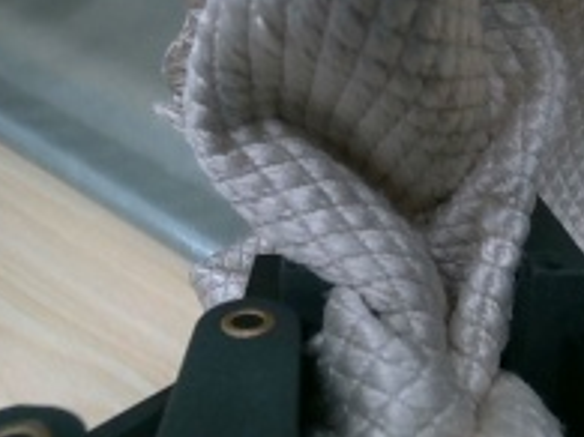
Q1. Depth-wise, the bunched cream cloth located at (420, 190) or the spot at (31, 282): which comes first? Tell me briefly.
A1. The bunched cream cloth located at (420, 190), it seems.

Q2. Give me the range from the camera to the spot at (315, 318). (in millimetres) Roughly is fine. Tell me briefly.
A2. 77mm.

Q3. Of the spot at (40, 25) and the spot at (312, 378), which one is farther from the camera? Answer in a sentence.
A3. That would be the spot at (40, 25).

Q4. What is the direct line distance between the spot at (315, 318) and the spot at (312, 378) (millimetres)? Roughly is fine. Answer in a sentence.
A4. They're about 8mm apart.

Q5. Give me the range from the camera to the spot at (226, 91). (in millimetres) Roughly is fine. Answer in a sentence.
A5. The spot at (226, 91) sits about 73mm away.

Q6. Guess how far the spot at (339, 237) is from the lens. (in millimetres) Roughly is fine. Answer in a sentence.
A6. The depth is 76mm.

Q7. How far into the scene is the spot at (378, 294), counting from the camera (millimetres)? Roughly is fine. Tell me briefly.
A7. 72mm or so.

